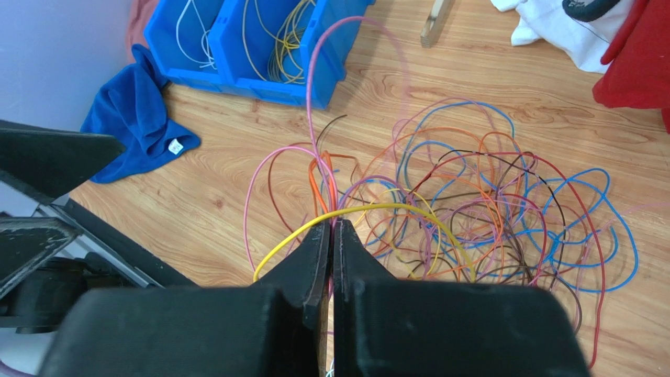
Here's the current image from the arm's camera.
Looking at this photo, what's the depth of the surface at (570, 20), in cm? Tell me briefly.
The surface at (570, 20) sits about 37 cm away.
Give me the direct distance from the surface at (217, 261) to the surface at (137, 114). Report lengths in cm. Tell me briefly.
It's about 30 cm.
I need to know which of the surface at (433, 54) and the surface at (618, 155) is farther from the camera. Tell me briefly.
Looks like the surface at (433, 54).
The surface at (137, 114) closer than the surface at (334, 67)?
No
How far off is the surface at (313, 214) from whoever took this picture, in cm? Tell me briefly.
45 cm or so.
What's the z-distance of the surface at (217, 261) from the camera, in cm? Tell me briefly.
Close to 48 cm.
